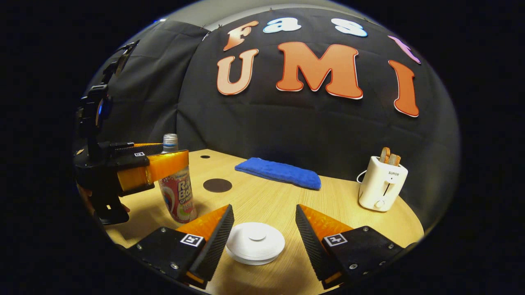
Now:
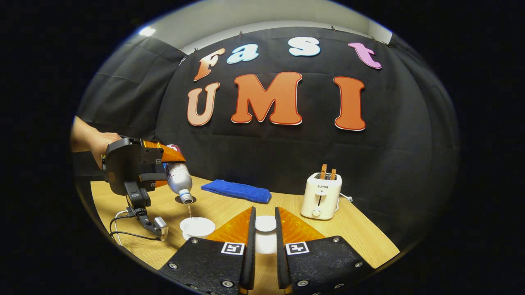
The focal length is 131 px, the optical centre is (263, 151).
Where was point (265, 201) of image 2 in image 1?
[317, 187]
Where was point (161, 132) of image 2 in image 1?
[185, 105]
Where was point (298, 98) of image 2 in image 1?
[357, 71]
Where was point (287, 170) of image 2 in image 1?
[342, 151]
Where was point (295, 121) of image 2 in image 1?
[355, 95]
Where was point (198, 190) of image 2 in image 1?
[231, 171]
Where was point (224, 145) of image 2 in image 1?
[266, 117]
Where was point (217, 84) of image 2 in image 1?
[255, 51]
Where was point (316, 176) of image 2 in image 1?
[378, 160]
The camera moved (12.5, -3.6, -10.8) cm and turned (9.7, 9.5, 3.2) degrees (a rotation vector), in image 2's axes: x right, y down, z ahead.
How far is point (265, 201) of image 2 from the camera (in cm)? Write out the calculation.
Same point in image 1: (317, 187)
Lens distortion: too large to triangulate
Depth ≈ 52.6 cm
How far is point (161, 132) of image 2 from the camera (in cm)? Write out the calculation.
Same point in image 1: (185, 105)
Lens distortion: too large to triangulate
Depth ≈ 85.0 cm
